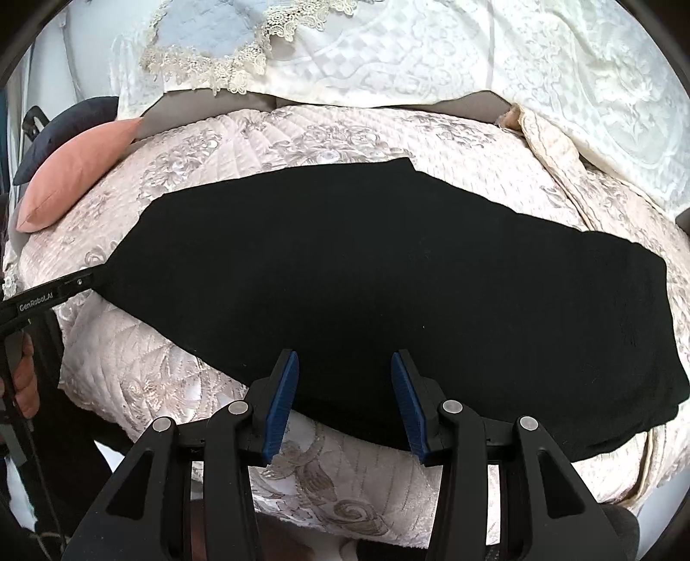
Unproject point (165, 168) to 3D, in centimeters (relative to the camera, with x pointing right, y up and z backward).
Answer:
(-32.3, 21.9, -36.4)

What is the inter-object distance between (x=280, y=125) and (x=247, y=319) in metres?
0.394

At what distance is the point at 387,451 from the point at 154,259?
24.6cm

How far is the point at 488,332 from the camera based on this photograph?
5.43 inches

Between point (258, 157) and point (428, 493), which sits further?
point (258, 157)

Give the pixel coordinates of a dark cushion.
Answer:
[65, 125]

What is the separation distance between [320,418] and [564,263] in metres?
0.209

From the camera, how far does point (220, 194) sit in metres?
0.248

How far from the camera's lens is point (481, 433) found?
0.200ft

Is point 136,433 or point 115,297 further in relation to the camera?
point 115,297

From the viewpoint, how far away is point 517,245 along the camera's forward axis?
0.172m

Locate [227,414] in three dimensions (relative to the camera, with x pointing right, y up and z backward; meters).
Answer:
(-0.036, -0.039, -0.070)

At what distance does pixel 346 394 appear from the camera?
128 millimetres

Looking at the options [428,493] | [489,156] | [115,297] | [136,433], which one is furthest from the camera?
[489,156]

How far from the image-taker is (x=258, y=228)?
0.675ft

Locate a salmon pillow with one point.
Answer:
[73,181]

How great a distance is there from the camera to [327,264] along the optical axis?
17.6 centimetres

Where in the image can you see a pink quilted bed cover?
(302, 134)

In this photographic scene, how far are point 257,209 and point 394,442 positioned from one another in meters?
0.208

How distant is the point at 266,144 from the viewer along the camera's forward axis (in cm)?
34.1
